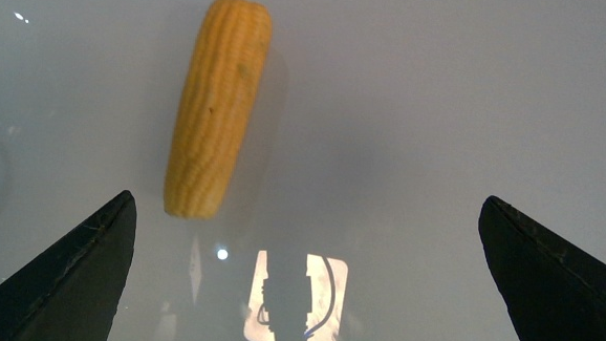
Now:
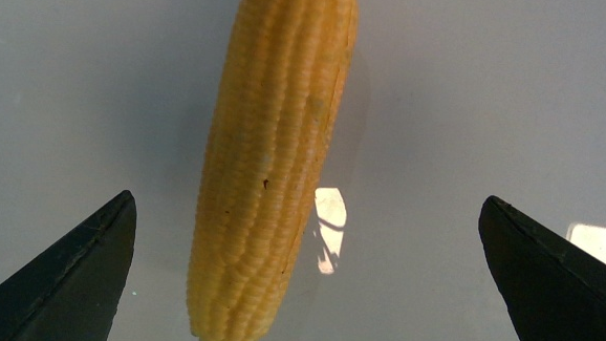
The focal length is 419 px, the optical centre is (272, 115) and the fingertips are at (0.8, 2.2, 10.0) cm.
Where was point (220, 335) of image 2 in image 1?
[181, 207]
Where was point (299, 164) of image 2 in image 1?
[231, 101]
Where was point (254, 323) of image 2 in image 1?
[203, 200]
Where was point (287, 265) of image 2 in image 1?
[225, 167]
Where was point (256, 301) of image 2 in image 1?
[204, 184]
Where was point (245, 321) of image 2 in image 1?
[197, 197]
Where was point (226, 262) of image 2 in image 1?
[187, 157]
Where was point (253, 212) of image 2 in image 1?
[203, 127]
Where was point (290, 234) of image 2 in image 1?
[226, 145]
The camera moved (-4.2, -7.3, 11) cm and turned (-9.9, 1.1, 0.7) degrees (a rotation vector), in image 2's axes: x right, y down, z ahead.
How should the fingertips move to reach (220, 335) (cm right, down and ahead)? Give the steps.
Same point in image 1: (181, 207)
Lens distortion: small
Corrected for the turn = (181, 207) rotated by (9.9, -1.1, -0.7) degrees = (175, 135)
Shift in y = 135 - 335 = -200 px
Pixels from centre = 135 - 115 = 20 px
Depth = (focal length * move down - pixels from centre * move ahead) / shift = (419 * (-7.3) - 20 * 11) / (-200) = (-3058.7 - 220) / (-200) = -3278.7 / (-200) = 16.4 cm
Right of the camera = (x - centre x) * depth / focal length = (220 - 272) * 16.4 / 419 = -2.0 cm
Down from the camera = (y - centre y) * depth / focal length = (335 - 115) * 16.4 / 419 = 8.6 cm
From the fingertips = (right, down, depth) - fingertips = (-2.0, 8.6, 16.4) - (0.8, 2.2, 10.0) = (-2.8, 6.4, 6.4) cm
Between the fingers? no
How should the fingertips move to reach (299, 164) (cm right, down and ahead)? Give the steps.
Same point in image 1: (231, 101)
Lens distortion: small
Corrected for the turn = (231, 101) rotated by (9.9, -1.1, -0.7) degrees = (221, 28)
Shift in y = 28 - 164 = -136 px
Pixels from centre = 28 - 115 = -87 px
Depth = (focal length * move down - pixels from centre * move ahead) / shift = (419 * (-7.3) - (-87) * 11) / (-136) = (-3058.7 - (-957)) / (-136) = -2101.7 / (-136) = 15.5 cm
Right of the camera = (x - centre x) * depth / focal length = (299 - 272) * 15.5 / 419 = 1.0 cm
Down from the camera = (y - centre y) * depth / focal length = (164 - 115) * 15.5 / 419 = 1.8 cm
From the fingertips = (right, down, depth) - fingertips = (1.0, 1.8, 15.5) - (0.8, 2.2, 10.0) = (0.2, -0.4, 5.5) cm
Between the fingers? no
